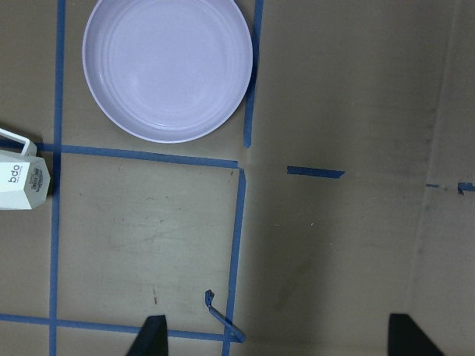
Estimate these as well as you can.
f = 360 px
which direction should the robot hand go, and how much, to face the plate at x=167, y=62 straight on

Slide 116 mm left and 180 mm up.

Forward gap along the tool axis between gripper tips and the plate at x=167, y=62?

300 mm ahead.

